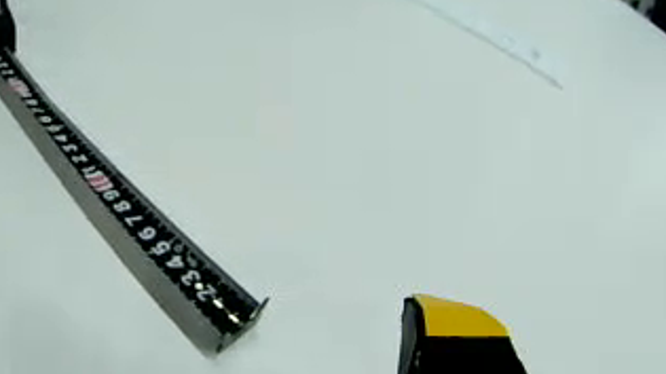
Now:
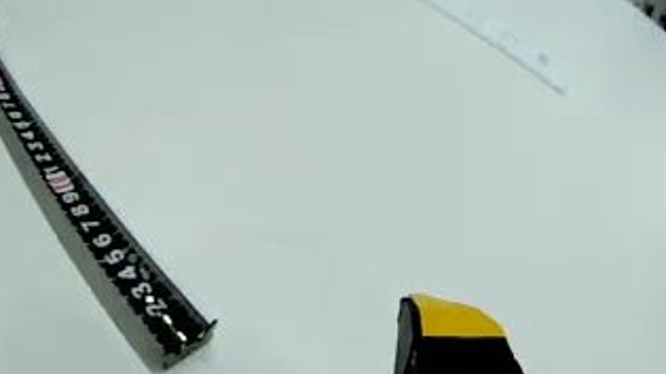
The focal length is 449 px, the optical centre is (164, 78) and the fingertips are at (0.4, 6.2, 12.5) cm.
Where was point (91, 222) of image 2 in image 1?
[135, 217]
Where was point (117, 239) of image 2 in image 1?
[161, 232]
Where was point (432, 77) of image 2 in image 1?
[435, 74]
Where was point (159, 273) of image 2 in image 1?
[206, 260]
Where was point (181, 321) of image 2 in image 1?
[231, 304]
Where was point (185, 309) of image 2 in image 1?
[234, 292]
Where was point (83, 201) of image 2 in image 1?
[124, 198]
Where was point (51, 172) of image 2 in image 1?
[89, 172]
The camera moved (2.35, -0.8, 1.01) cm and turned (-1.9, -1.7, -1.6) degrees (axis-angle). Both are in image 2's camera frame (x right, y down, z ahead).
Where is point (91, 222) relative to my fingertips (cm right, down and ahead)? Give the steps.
Match in image 1: (135, 217)
Lens distortion: small
With the camera's turn undone = (135, 217) rotated by (1.9, 1.7, 1.6) degrees = (145, 200)
Parallax in x = 145 - 91 = 54 px
Pixels from centre = 145 - 164 = -19 px
Depth = (focal length * move right - pixels from centre * move ahead) / parallax = (449 * 2.35 - (-19) * 1.01) / 54 = (1055.15 - (-19.19)) / 54 = 1074.34 / 54 = 19.9 cm
Right of the camera ≈ -3.4 cm
Down from the camera ≈ 6.7 cm
Offset = (right, down, depth) - fingertips = (-3.4, 6.7, 19.9) - (0.4, 6.2, 12.5) = (-3.8, 0.5, 7.4) cm
If I closed now, would that point be between the fingertips? no
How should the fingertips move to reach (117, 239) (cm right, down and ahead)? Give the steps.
Match in image 1: (161, 232)
Lens distortion: small
With the camera's turn undone = (161, 232) rotated by (1.9, 1.7, 1.6) degrees = (170, 216)
Parallax in x = 170 - 117 = 53 px
Pixels from centre = 170 - 164 = 6 px
Depth = (focal length * move right - pixels from centre * move ahead) / parallax = (449 * 2.35 - 6 * 1.01) / 53 = (1055.15 - 6.06) / 53 = 1049.09 / 53 = 19.8 cm
Right of the camera ≈ -2.2 cm
Down from the camera ≈ 7.5 cm
Offset = (right, down, depth) - fingertips = (-2.2, 7.5, 19.8) - (0.4, 6.2, 12.5) = (-2.6, 1.3, 7.3) cm
If I closed now, would that point be between the fingertips? no
